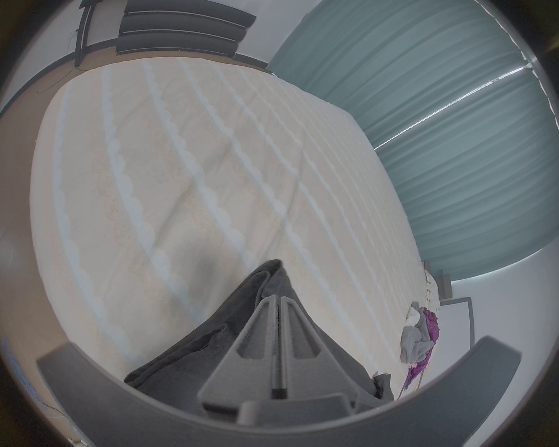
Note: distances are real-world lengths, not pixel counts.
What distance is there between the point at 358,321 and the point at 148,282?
34.5 cm

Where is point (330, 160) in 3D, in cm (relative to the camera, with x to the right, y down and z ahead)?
(13.4, -16.7, 36.9)

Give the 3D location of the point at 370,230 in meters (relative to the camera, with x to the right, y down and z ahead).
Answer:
(0.262, 0.020, 0.391)

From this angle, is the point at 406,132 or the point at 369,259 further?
the point at 406,132

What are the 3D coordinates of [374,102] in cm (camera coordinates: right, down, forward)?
(85.7, -108.9, 98.5)

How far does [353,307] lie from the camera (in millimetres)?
252

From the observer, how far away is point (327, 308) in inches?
8.39

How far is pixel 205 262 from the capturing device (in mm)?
139

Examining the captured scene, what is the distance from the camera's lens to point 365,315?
266 mm

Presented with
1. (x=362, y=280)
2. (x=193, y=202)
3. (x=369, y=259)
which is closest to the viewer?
(x=193, y=202)

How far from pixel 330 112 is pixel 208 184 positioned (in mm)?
724

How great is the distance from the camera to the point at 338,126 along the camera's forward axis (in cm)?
57.0

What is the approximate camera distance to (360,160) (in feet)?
1.855

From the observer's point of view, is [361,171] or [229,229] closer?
[229,229]

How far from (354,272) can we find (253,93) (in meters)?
0.455

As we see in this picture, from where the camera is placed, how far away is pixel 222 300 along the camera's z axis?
0.137 metres

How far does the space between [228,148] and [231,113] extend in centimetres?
9.0

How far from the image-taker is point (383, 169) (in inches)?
34.88

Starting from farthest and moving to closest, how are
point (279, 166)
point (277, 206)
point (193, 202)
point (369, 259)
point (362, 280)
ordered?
1. point (369, 259)
2. point (362, 280)
3. point (279, 166)
4. point (277, 206)
5. point (193, 202)

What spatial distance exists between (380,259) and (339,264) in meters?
0.225

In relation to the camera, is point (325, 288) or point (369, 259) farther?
point (369, 259)

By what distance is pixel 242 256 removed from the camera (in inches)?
6.43

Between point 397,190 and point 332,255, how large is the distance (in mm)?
1442
